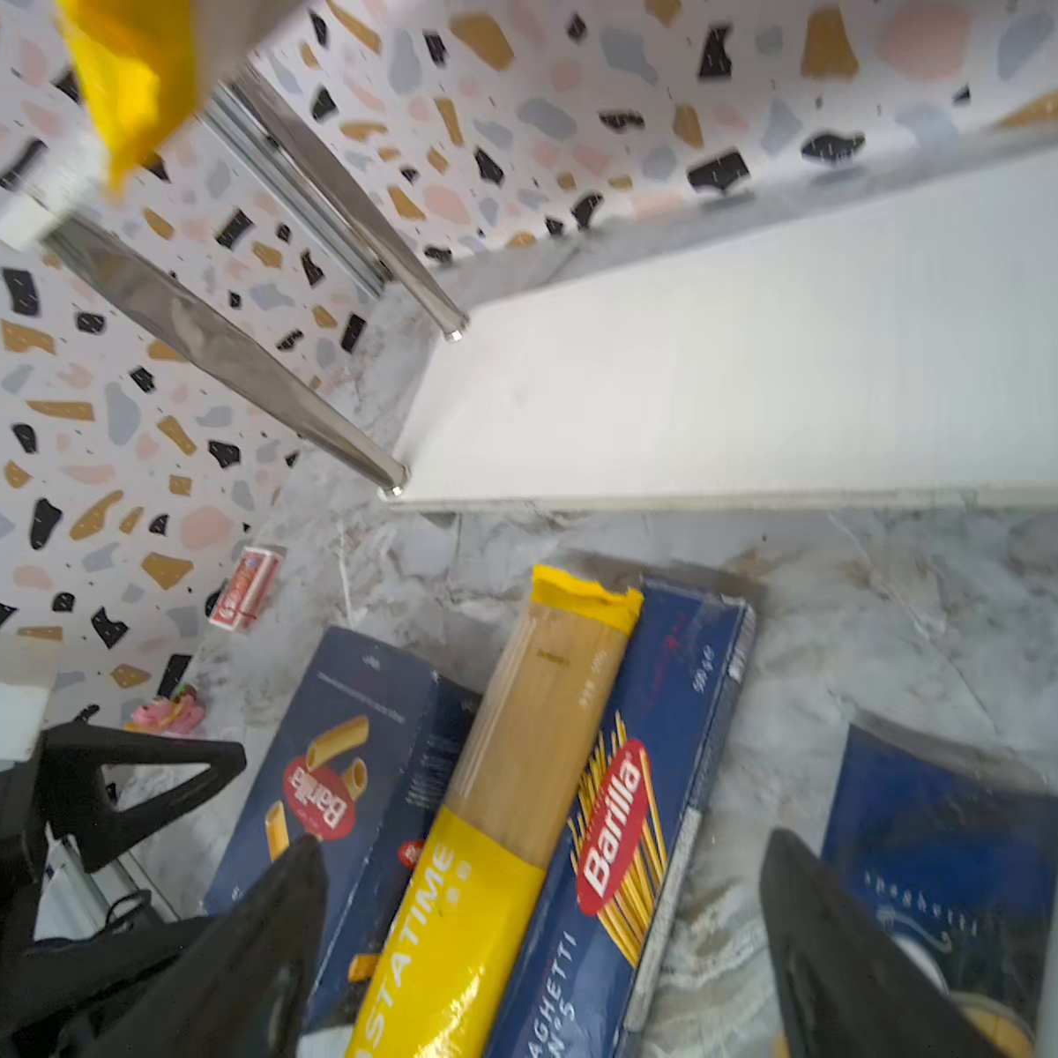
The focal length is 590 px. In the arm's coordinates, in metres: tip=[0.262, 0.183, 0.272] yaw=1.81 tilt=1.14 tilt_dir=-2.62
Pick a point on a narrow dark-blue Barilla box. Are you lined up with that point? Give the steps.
Narrow dark-blue Barilla box: pixel (371, 736)
Going straight down, the gripper lands at: (832, 928)
Offset right in the picture ≈ -0.245 m
Offset up in the picture ≈ 0.098 m
Picture right, in the arm's axes = (cos(yaw), sin(yaw)) = (cos(1.81), sin(1.81)) = (-0.237, 0.972)
Picture up, in the arm's axes = (-sin(yaw), cos(yaw)) = (-0.972, -0.237)
Move = offset right × picture right + offset up × picture up = -0.245 × (-0.237, 0.972) + 0.098 × (-0.972, -0.237) = (-0.037, -0.261) m
New position = tip + move = (0.262, 0.183) + (-0.037, -0.261) = (0.225, -0.078) m
Length of the move = √((-0.037)² + (-0.261)²) = 0.264 m
Lined up (within 0.02 m)? 0.264 ≥ 0.02, so no
